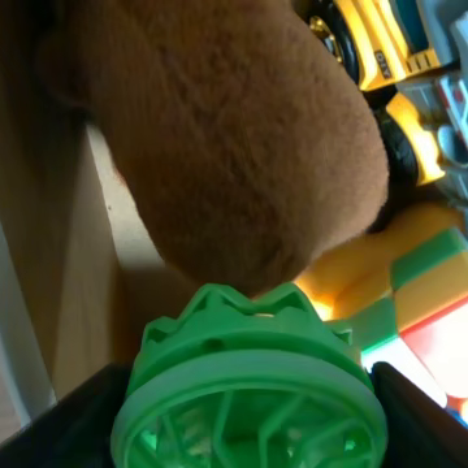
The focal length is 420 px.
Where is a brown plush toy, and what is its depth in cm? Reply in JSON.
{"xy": [222, 102], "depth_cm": 8.9}
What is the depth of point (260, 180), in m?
0.094
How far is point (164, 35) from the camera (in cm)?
8.8
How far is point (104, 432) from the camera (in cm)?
7.8
